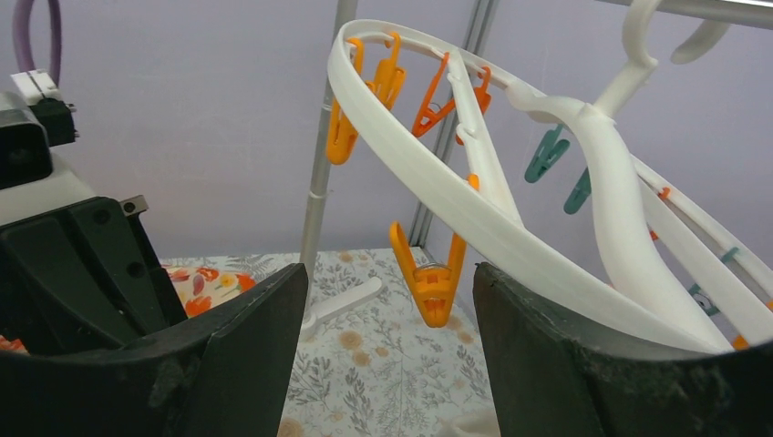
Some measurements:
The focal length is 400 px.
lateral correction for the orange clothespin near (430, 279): right
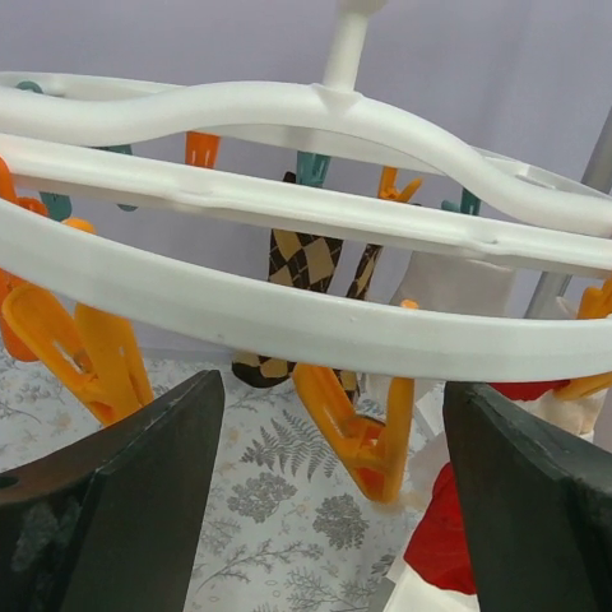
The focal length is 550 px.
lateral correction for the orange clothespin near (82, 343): left
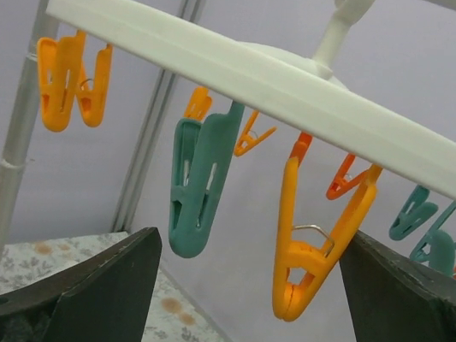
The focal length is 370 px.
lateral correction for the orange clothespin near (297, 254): right
